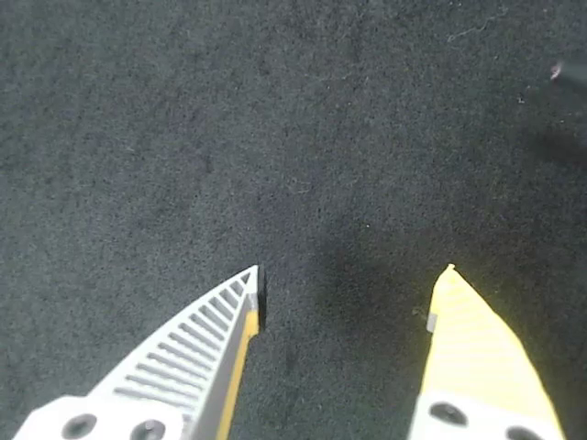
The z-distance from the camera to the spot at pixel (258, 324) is 11.6cm.
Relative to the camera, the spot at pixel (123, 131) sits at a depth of 16.7cm.
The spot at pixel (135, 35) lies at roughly 16.6cm from the camera.
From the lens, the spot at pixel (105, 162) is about 16.7cm away.
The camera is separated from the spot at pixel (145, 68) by 16.6cm.
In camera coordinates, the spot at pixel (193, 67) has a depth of 16.5cm.
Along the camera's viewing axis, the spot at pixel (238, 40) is 16.5cm out.
